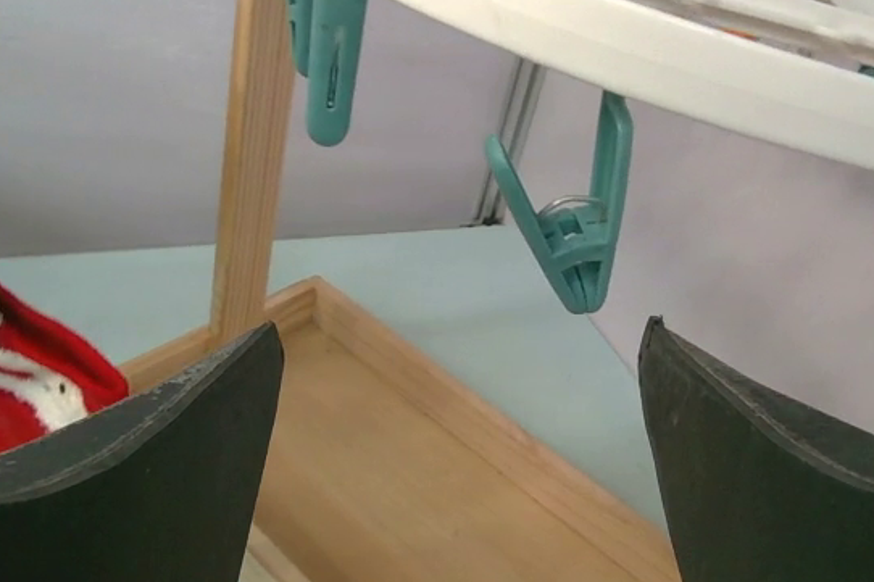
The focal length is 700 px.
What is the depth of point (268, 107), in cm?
49.9
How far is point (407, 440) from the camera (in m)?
0.624
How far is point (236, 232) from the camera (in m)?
0.542
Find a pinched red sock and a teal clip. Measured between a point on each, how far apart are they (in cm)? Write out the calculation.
Pinched red sock: pixel (39, 379), depth ≈ 21.1 cm
Teal clip: pixel (329, 0), depth ≈ 21.2 cm
Gap across the image ≈ 14.6 cm
Depth gap = 21.2 - 21.1 = 0.1 cm
Distance = √(gap across the image² + depth gap²) = √(14.6² + 0.1²) = 14.6 cm
